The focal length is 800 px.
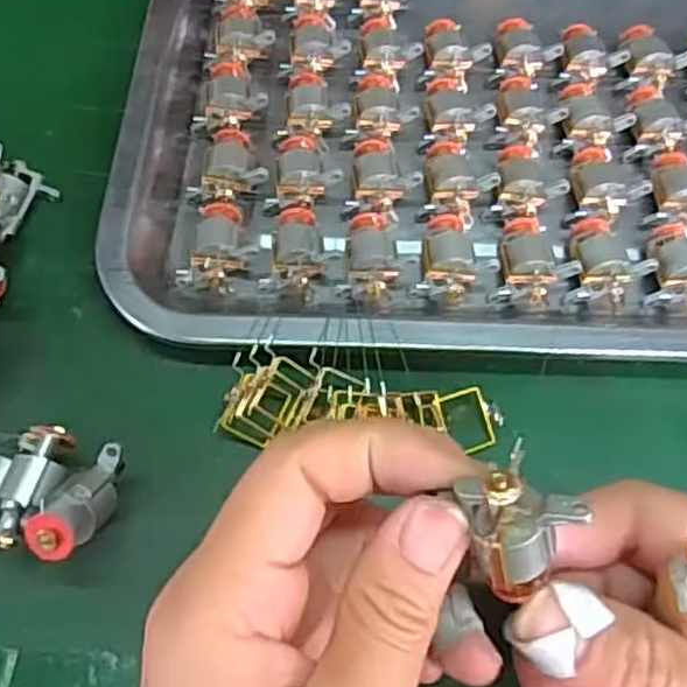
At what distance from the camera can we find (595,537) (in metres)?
0.191

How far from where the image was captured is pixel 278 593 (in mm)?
168

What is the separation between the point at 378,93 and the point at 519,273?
0.325ft

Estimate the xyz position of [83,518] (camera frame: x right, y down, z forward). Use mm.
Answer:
(-72, 48, 235)

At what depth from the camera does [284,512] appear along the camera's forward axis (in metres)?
0.169

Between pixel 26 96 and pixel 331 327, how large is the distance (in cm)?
18.1

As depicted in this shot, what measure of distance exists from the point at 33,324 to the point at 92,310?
0.021 m

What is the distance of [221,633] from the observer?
0.525ft

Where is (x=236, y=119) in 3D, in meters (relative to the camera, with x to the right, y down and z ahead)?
(-0.043, -0.091, 0.316)

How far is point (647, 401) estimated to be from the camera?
28.0 cm

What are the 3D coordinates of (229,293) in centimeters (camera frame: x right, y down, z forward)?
(-4.1, -2.0, 29.4)

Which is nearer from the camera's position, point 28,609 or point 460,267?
point 28,609

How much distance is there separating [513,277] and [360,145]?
0.269ft

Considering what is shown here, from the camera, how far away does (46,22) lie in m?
0.368

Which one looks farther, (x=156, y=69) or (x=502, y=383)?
(x=156, y=69)

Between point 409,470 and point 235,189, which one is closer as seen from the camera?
point 409,470

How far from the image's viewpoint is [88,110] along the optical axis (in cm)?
33.6

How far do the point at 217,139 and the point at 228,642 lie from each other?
20.9 centimetres

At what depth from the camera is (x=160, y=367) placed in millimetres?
282

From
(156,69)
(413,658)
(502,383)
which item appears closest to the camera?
(413,658)

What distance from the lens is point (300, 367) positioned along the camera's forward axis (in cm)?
26.8

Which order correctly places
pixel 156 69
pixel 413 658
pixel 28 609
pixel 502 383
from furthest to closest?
pixel 156 69
pixel 502 383
pixel 28 609
pixel 413 658

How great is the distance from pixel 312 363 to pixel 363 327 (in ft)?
0.070
